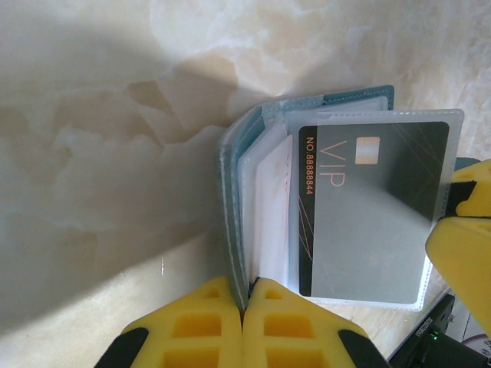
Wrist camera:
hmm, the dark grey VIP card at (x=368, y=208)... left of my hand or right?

I'm going with right.

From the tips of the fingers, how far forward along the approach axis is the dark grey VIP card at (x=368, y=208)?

Approx. 1.6 inches.

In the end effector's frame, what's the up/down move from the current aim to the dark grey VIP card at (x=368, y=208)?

0.3 inches up relative to the gripper axis.

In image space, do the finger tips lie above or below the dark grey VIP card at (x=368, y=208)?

The finger tips appear below the dark grey VIP card at (x=368, y=208) in the image.

